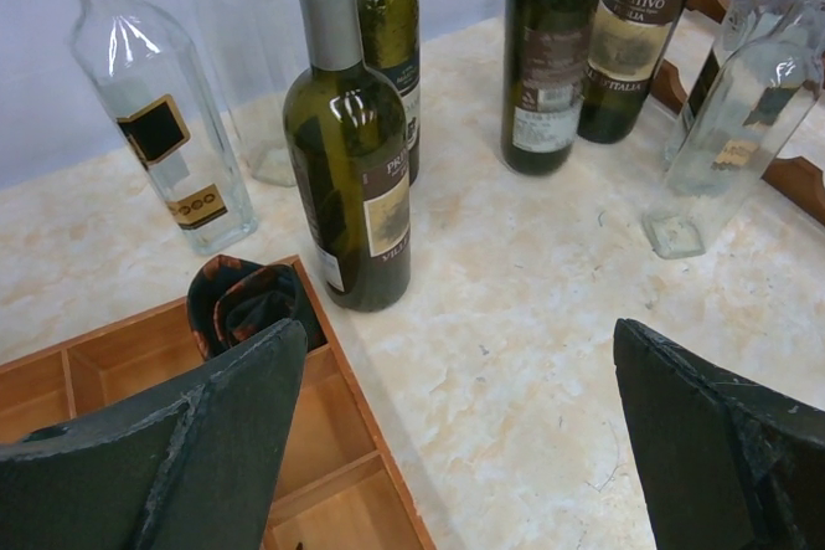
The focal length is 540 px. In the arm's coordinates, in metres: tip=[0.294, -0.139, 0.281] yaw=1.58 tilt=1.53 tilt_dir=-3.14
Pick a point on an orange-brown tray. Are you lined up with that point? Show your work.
Orange-brown tray: at (345, 518)
Going straight down, the gripper lands at: (455, 534)
Offset right in the picture ≈ -0.074 m
Offset up in the picture ≈ 0.008 m
Picture right, in the arm's axes = (cos(yaw), sin(yaw)) = (cos(1.58), sin(1.58)) = (-0.009, 1.000)
Picture up, in the arm's axes = (-sin(yaw), cos(yaw)) = (-1.000, -0.009)
Move = offset right × picture right + offset up × picture up = -0.074 × (-0.009, 1.000) + 0.008 × (-1.000, -0.009) = (-0.007, -0.074) m
Target = tip + move = (0.294, -0.139) + (-0.007, -0.074) = (0.287, -0.213) m
Length of the move = √((-0.007)² + (-0.074)²) = 0.074 m
Lined up (within 0.02 m)? 0.074 ≥ 0.02, so no
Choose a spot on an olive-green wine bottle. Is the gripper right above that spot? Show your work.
Olive-green wine bottle: at (345, 112)
Going straight down, the gripper lands at: (455, 534)
Offset right in the picture ≈ -0.061 m
Offset up in the picture ≈ 0.170 m
Picture right, in the arm's axes = (cos(yaw), sin(yaw)) = (cos(1.58), sin(1.58)) = (-0.009, 1.000)
Picture up, in the arm's axes = (-sin(yaw), cos(yaw)) = (-1.000, -0.009)
Move = offset right × picture right + offset up × picture up = -0.061 × (-0.009, 1.000) + 0.170 × (-1.000, -0.009) = (-0.169, -0.063) m
Target = tip + move = (0.294, -0.139) + (-0.169, -0.063) = (0.125, -0.202) m
Length of the move = √((-0.169)² + (-0.063)²) = 0.180 m
Lined up (within 0.02 m)? 0.180 ≥ 0.02, so no
